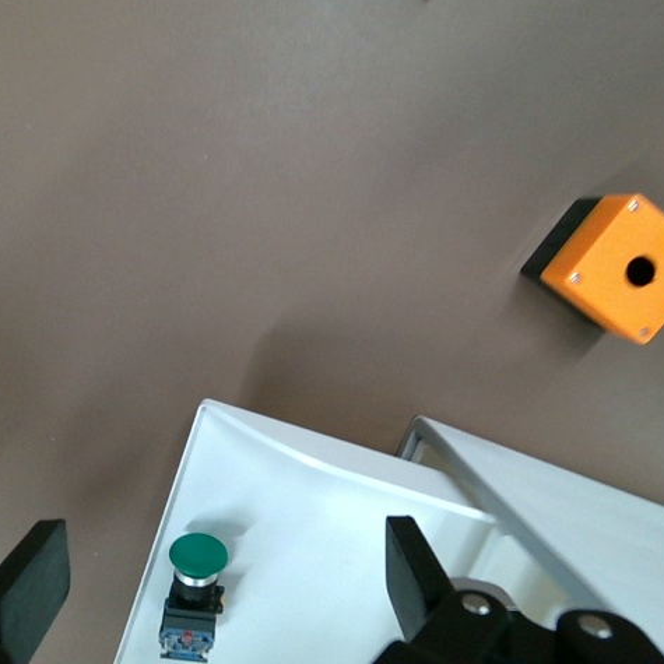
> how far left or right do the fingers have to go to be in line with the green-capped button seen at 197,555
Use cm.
2.9 centimeters to the left
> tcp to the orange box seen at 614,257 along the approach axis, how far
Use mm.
202 millimeters
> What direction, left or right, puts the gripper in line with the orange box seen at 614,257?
Right
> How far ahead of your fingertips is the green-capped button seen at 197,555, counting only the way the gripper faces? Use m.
0.173 meters
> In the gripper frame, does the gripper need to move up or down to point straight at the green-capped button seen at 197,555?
Down
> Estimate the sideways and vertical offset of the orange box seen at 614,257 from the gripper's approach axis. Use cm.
24.7 centimeters to the right, 8.5 centimeters up
